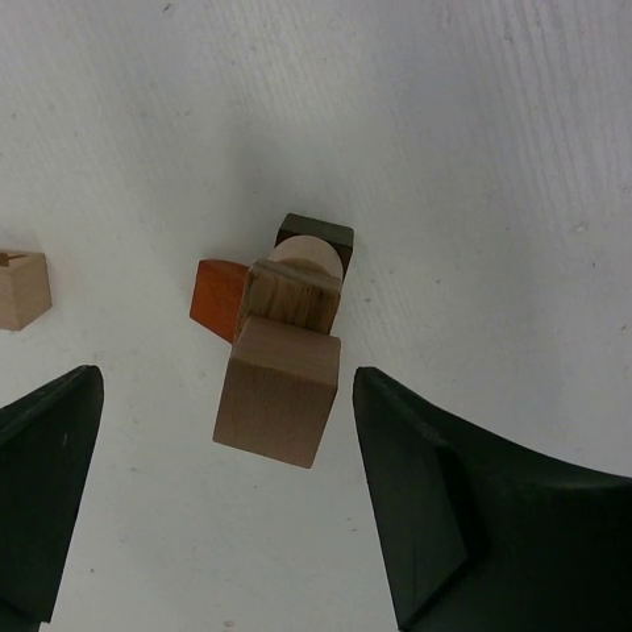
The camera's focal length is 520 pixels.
The small orange block at <220, 279> — how far ahead of the fingertips along the approach axis? Reply in plain English. Answer: Still 85 mm.
right of the claw: the tan cube at <3, 283>? Reply YES or NO. Answer: NO
In gripper-forward terms, how far away is the tan cube at <3, 283> from the tips? Reply in plain English. Answer: Approximately 88 mm.
Is the arm lined up on the small orange block at <220, 279>, give or take 10 mm? Reply YES or NO. Answer: NO
